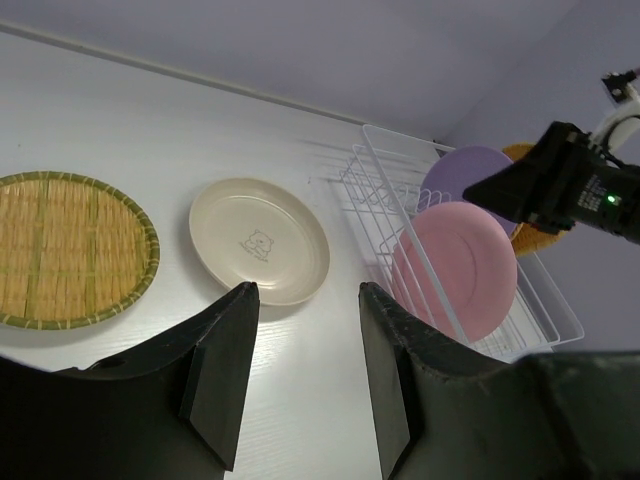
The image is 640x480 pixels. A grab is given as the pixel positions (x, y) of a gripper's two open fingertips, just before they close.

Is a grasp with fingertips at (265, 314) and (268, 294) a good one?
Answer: Yes

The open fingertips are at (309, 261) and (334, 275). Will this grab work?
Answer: Yes

